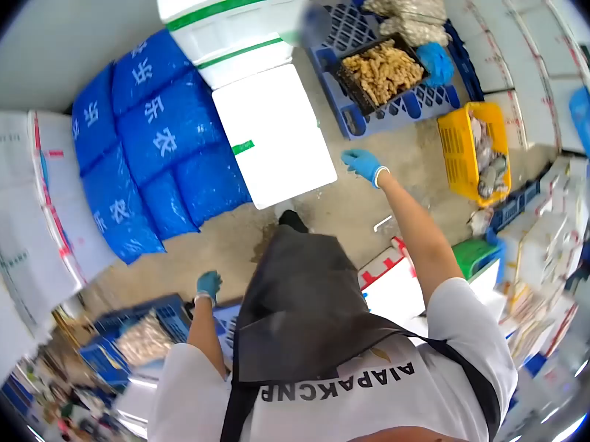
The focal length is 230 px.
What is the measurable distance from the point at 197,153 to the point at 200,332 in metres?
0.78

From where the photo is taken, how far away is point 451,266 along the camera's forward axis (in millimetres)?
324

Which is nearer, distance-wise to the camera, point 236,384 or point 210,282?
point 236,384

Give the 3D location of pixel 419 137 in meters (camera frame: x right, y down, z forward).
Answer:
(0.889, -0.595, 1.366)

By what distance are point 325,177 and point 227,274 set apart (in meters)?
0.92

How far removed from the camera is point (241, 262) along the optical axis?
54.89 inches

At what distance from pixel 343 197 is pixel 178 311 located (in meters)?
1.34

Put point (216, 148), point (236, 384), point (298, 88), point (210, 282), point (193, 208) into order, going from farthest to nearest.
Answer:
point (193, 208)
point (216, 148)
point (298, 88)
point (210, 282)
point (236, 384)

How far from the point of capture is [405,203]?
16.95 inches

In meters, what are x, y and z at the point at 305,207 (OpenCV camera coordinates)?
(0.062, -0.084, 1.399)

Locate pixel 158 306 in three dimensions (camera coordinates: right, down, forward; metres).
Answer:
(-0.912, 0.569, 1.236)

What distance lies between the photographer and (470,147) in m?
1.05

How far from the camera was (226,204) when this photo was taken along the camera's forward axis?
105.5 cm

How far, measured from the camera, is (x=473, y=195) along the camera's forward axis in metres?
1.16

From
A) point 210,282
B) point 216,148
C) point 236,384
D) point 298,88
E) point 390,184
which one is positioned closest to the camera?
point 236,384

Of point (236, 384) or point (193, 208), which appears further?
point (193, 208)

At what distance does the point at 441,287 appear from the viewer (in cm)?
28.0

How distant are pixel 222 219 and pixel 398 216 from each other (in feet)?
3.44

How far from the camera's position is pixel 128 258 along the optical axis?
100.3 centimetres

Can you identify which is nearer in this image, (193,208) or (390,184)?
(390,184)

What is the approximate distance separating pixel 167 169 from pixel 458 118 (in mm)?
1729

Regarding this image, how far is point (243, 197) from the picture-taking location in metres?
1.03

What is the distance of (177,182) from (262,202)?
0.46 m
